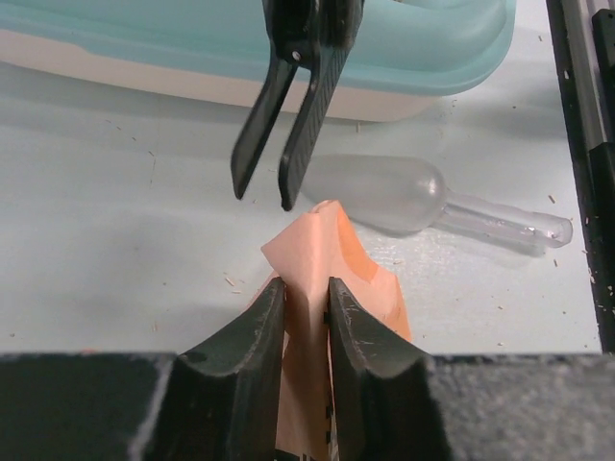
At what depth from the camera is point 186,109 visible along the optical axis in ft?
1.059

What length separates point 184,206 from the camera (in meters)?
0.301

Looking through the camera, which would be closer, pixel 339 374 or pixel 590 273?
pixel 339 374

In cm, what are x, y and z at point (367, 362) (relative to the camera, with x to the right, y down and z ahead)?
(1.0, 2.3, 6.7)

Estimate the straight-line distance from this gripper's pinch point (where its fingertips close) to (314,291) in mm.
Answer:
21

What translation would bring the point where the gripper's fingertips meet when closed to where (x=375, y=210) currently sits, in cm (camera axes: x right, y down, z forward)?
(5.6, -3.7, 16.5)

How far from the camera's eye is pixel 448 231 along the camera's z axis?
33.1cm

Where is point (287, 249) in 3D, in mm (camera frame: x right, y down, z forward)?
(-9, 6, 141)

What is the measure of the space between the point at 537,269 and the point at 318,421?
11.76 inches

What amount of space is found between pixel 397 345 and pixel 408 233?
25.5 centimetres

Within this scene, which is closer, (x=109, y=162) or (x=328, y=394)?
(x=328, y=394)

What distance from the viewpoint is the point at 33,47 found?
256 millimetres

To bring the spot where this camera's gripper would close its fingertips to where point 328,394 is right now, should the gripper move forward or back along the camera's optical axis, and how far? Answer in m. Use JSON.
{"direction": "back", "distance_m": 0.032}

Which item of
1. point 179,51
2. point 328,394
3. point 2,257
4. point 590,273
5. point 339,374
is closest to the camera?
point 339,374

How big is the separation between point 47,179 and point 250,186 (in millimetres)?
156

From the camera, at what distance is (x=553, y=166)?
1.209ft

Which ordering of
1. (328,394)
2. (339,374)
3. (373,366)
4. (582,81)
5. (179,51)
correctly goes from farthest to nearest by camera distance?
(582,81), (179,51), (328,394), (339,374), (373,366)

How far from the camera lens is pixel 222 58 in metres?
0.234

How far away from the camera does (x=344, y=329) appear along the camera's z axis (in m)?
0.091

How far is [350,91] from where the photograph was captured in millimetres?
269

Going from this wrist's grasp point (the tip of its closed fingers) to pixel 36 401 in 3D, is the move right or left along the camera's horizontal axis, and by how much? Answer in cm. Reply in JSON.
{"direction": "left", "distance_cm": 2.2}

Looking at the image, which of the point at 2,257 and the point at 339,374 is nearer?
the point at 339,374

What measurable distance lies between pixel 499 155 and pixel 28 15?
15.04 inches

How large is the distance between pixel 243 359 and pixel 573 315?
36.0 centimetres

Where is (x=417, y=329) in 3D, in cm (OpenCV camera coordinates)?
(8.7, 7.8, 30.4)

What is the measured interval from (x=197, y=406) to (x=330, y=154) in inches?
11.90

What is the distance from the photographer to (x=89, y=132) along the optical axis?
0.304m
